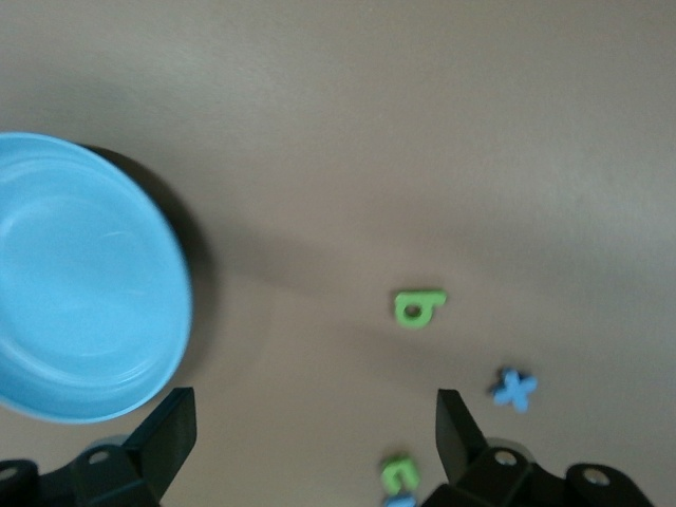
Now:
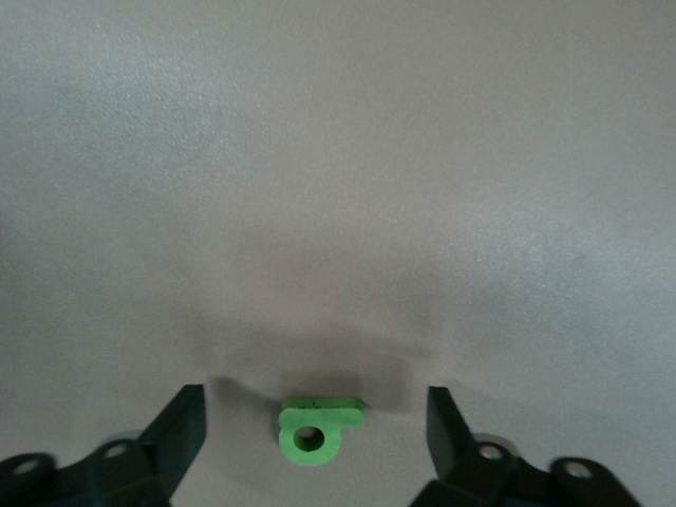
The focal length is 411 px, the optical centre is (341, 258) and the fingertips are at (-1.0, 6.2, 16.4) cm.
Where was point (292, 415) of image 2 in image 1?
[402, 299]
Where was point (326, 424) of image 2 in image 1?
[423, 303]
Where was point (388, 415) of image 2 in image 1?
[461, 299]
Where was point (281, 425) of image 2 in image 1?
[396, 304]
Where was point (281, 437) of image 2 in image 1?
[396, 311]
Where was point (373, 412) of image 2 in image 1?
[452, 296]
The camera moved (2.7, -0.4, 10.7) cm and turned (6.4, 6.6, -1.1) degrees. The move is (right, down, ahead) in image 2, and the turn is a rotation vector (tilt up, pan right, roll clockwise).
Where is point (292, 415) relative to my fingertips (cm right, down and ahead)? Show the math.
Match in image 1: (402, 299)
Lens distortion: small
Corrected for the turn = (402, 299) rotated by (-6.4, -6.6, 1.1) degrees = (354, 346)
Disparity in y = 346 - 415 = -69 px
Pixels from centre = 346 - 258 = 88 px
Depth = (focal length * move down - pixels from centre * move ahead) / disparity = (411 * (-0.4) - 88 * 10.7) / (-69) = (-164.4 - 941.6) / (-69) = -1106 / (-69) = 16.0 cm
Right of the camera = (x - centre x) * depth / focal length = (292 - 341) * 16.0 / 411 = -1.9 cm
Down from the camera = (y - centre y) * depth / focal length = (415 - 258) * 16.0 / 411 = 6.1 cm
From the fingertips = (right, down, depth) - fingertips = (-1.9, 6.1, 16.0) - (-1.0, 6.2, 16.4) = (-0.9, -0.1, -0.4) cm
Between the fingers? yes
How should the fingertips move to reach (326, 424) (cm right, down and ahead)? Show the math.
Match in image 1: (423, 303)
Lens distortion: small
Corrected for the turn = (423, 303) rotated by (-6.4, -6.6, 1.1) degrees = (374, 350)
Disparity in y = 350 - 424 = -74 px
Pixels from centre = 350 - 258 = 92 px
Depth = (focal length * move down - pixels from centre * move ahead) / disparity = (411 * (-0.4) - 92 * 10.7) / (-74) = (-164.4 - 984.4) / (-74) = -1148.8 / (-74) = 15.5 cm
Right of the camera = (x - centre x) * depth / focal length = (326 - 341) * 15.5 / 411 = -0.6 cm
Down from the camera = (y - centre y) * depth / focal length = (424 - 258) * 15.5 / 411 = 6.3 cm
From the fingertips = (right, down, depth) - fingertips = (-0.6, 6.3, 15.5) - (-1.0, 6.2, 16.4) = (0.4, 0.1, -0.9) cm
Between the fingers? yes
